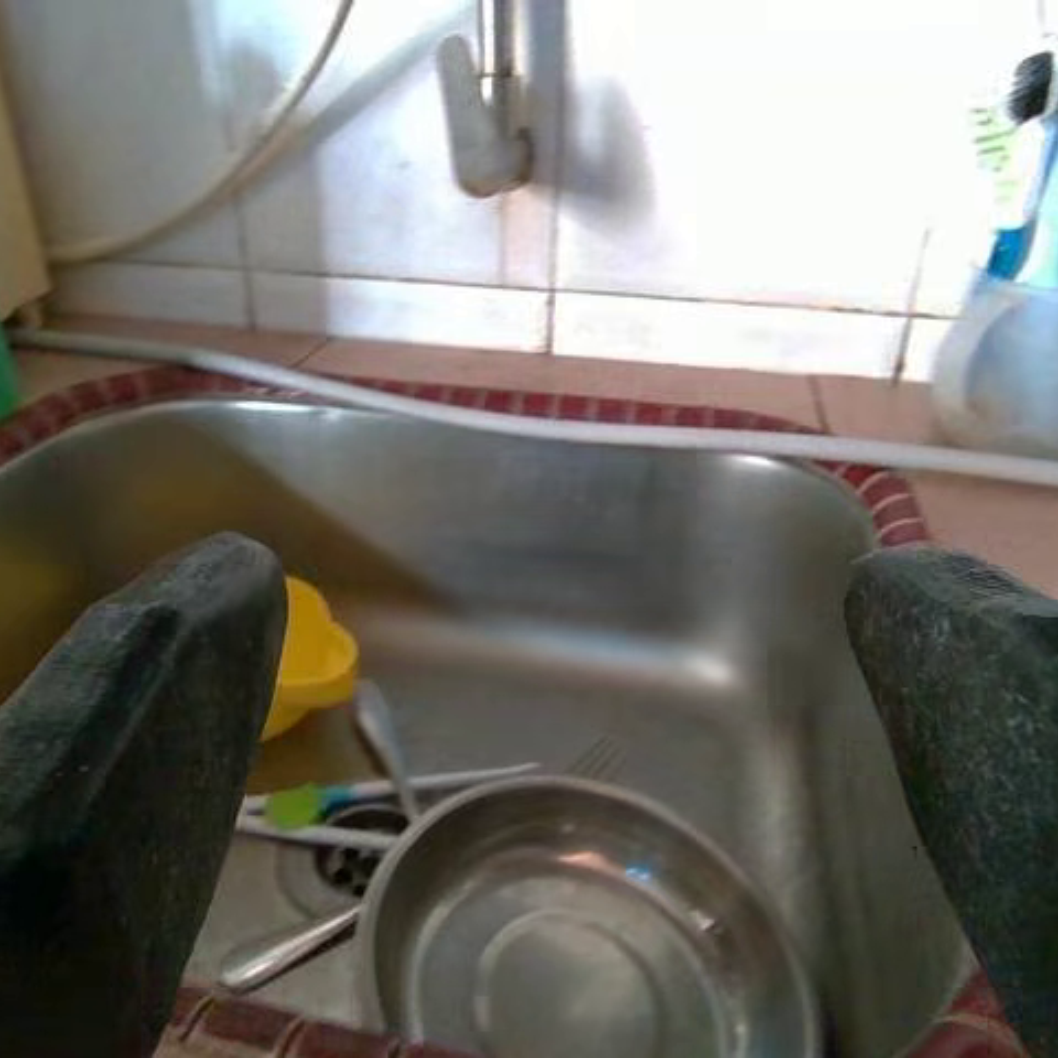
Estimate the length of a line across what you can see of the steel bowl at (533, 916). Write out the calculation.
Physical size ≈ 15.8 cm
Endpoints: (362, 916), (774, 916)
Size in the image = 774 - 362 = 412 px
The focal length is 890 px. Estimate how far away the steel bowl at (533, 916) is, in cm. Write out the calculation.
Distance from the camera = focal length × physical size / size in the image = 890 × 15.8 / 412 = 34.1 cm
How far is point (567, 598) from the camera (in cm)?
48.8
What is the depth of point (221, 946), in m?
0.359
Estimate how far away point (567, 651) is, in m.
0.492
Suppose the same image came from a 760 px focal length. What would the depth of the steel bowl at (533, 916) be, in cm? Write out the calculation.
Distance from the camera = focal length × physical size / size in the image = 760 × 15.8 / 412 = 29.1 cm
